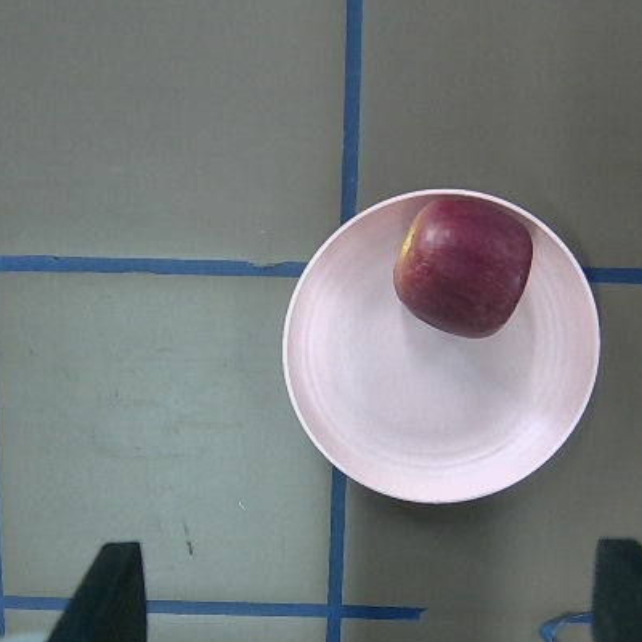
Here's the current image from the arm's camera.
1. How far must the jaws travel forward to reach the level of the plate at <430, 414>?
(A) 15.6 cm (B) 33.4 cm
(B) 33.4 cm
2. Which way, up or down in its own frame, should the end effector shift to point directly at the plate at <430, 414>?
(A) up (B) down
(B) down
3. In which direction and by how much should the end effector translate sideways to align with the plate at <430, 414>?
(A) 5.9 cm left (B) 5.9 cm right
(B) 5.9 cm right
